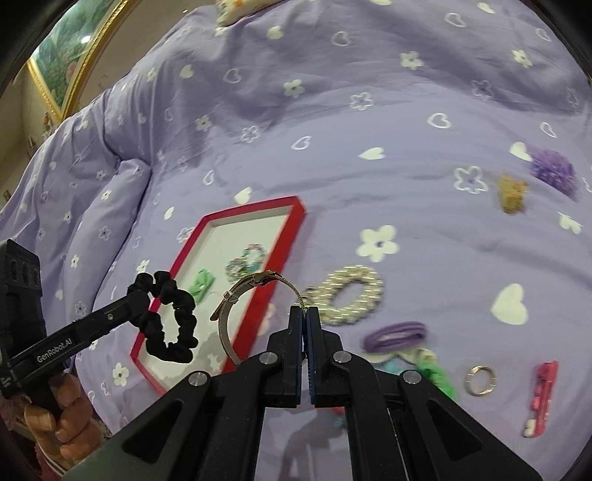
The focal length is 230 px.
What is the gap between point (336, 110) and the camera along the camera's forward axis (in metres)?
0.368

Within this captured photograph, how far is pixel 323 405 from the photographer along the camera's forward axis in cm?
6.6

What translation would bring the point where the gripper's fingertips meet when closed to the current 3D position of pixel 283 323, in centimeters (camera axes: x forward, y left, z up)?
(8.8, 1.8, -3.2)

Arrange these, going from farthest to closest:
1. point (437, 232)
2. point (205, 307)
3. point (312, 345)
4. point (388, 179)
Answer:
1. point (205, 307)
2. point (388, 179)
3. point (437, 232)
4. point (312, 345)

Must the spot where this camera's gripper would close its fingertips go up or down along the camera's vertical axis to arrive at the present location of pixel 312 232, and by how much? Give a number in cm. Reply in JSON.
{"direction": "up", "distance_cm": 6.2}

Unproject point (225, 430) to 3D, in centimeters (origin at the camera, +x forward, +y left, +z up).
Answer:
(4.5, 2.0, -4.7)

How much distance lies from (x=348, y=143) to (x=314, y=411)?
35.5 centimetres

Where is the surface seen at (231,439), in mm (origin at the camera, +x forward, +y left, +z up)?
(42, 18, -48)

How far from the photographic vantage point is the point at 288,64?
0.351m

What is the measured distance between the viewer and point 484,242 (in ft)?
0.541

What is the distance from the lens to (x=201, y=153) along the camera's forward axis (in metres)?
0.496

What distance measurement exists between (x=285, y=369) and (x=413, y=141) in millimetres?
332

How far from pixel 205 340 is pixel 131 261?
411mm

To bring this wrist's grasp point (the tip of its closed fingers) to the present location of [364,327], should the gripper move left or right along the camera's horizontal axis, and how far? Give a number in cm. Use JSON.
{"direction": "right", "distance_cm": 5.2}

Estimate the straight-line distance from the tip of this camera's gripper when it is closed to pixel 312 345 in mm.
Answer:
41

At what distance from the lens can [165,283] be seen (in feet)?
0.576

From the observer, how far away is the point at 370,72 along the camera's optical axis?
1.043 feet

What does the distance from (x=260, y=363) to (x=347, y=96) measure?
1.488 ft

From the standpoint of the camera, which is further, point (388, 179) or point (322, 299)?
point (388, 179)

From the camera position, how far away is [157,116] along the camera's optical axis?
46.7cm

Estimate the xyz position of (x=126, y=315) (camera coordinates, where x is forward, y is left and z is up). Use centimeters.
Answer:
(13.9, 14.0, -4.9)

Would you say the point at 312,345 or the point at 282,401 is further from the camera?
the point at 312,345

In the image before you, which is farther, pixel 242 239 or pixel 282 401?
pixel 242 239

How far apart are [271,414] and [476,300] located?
0.198 metres

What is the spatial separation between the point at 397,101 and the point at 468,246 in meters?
0.304

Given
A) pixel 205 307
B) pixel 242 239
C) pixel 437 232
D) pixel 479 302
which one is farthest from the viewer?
pixel 242 239

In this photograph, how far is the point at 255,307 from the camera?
21.8 centimetres
